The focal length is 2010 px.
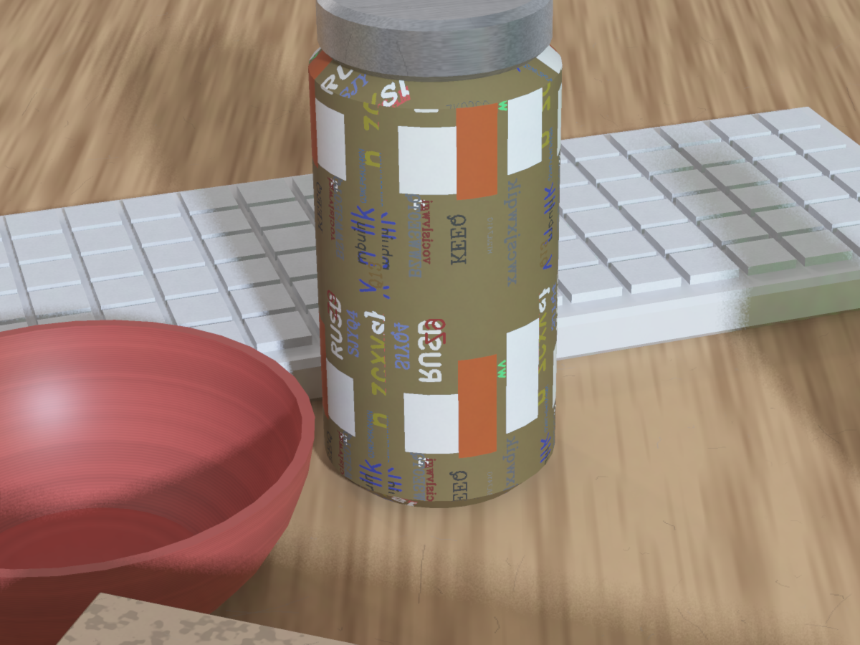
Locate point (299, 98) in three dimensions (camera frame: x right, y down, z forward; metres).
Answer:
(-0.051, -0.087, 0.781)

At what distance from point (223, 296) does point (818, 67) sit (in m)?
0.312

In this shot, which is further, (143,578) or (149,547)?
(149,547)

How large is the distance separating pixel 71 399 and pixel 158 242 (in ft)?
0.381

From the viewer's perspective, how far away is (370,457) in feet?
1.685

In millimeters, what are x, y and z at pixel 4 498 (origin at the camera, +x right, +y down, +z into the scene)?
(-108, 45, 510)

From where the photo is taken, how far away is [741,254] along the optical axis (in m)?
0.614

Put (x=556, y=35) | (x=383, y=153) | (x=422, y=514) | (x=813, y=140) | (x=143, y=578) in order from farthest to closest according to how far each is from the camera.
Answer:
(x=556, y=35) → (x=813, y=140) → (x=422, y=514) → (x=383, y=153) → (x=143, y=578)

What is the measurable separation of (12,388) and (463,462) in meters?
0.117

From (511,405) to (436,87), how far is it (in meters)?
0.088

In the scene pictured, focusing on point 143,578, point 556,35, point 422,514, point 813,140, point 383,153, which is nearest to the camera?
point 143,578

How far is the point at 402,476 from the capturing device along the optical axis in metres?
0.512

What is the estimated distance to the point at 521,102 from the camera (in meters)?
0.471

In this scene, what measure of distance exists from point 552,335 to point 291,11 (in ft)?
1.294

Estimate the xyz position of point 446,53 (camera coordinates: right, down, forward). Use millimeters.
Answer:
(4, -62, 460)

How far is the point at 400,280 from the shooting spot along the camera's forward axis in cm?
48.5

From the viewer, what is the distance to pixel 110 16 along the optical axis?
0.870 metres

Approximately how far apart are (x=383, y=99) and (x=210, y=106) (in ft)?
1.045

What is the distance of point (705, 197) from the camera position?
65.2 centimetres

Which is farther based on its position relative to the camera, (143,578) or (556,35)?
(556,35)

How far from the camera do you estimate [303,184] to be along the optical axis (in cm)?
66.5

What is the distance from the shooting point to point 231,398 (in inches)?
20.03

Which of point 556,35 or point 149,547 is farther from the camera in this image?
point 556,35
